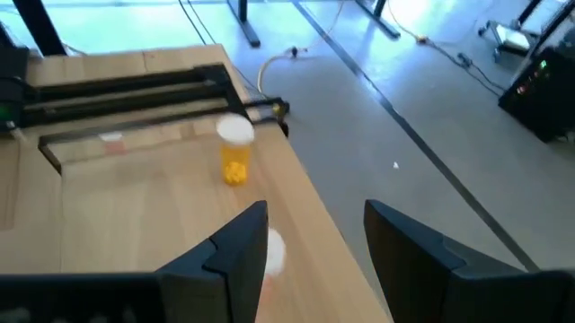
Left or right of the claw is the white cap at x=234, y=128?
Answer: Measured against the claw, the white cap at x=234, y=128 lies left.
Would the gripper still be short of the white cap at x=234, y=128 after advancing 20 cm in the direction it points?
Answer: no
